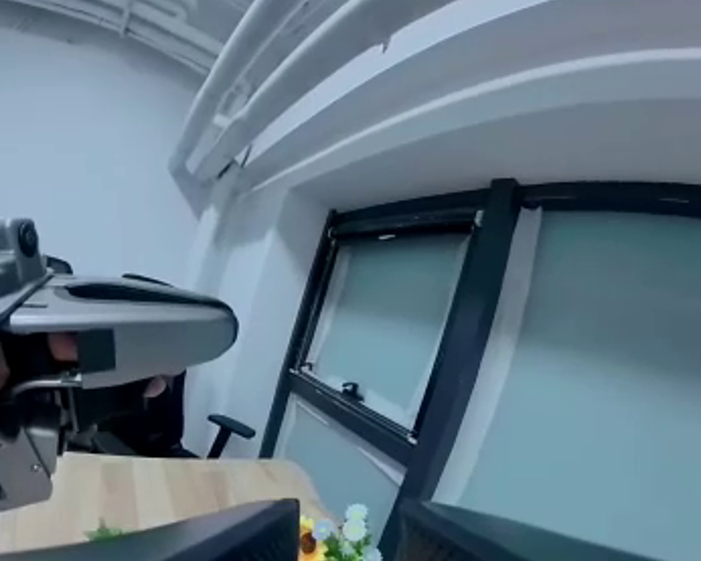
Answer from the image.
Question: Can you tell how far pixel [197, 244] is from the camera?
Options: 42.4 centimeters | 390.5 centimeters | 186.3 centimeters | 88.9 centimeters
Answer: 186.3 centimeters

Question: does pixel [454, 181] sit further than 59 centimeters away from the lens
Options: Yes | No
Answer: Yes

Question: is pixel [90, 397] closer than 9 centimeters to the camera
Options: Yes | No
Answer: No

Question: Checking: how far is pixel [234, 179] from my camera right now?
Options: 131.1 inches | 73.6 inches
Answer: 73.6 inches

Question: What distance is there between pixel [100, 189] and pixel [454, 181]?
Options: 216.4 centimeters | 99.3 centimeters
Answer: 216.4 centimeters

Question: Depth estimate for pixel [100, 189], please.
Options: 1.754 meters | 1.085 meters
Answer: 1.754 meters

